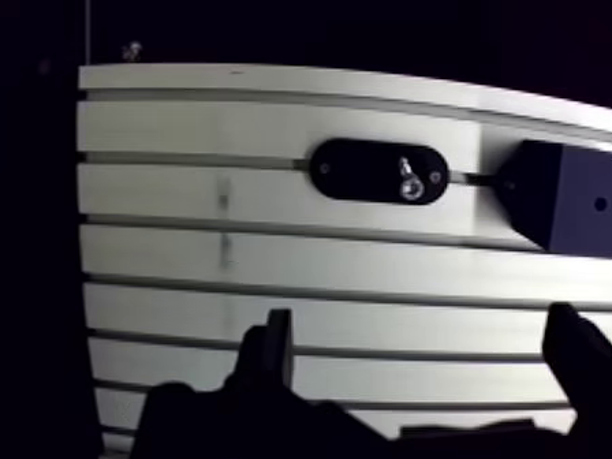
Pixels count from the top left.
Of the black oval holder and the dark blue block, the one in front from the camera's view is the dark blue block.
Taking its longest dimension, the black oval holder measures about 106 mm.
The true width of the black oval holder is 44 mm.
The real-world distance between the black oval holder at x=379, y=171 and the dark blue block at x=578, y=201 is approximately 146 mm.
